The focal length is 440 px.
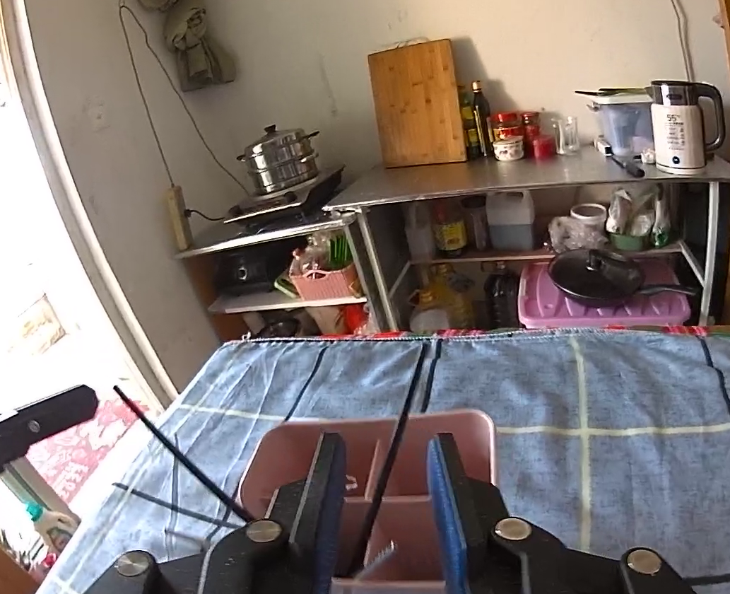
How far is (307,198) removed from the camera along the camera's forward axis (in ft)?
4.503

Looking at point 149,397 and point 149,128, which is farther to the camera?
point 149,397

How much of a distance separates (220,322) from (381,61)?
1186 millimetres

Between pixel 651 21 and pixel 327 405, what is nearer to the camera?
pixel 327 405

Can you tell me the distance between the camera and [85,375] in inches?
99.12

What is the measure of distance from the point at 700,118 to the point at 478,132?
76.1cm

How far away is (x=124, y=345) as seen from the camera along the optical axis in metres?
1.411

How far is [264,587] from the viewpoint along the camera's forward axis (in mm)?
62

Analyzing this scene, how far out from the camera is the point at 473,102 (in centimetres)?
135.1

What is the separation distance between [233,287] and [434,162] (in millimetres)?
895

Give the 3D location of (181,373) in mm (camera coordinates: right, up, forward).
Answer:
(-712, -284, 1563)

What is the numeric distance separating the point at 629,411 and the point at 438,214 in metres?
1.222

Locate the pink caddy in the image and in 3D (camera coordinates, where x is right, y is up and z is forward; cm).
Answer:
(478,429), at (6.6, -7.7, 24.0)

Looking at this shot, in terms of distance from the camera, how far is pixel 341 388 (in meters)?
0.521

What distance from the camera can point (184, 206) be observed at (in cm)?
152.4

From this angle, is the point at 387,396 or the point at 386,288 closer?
the point at 387,396

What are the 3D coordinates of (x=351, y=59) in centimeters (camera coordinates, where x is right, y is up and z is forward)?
(-5.8, 89.4, 145.7)

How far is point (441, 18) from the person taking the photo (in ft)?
4.189
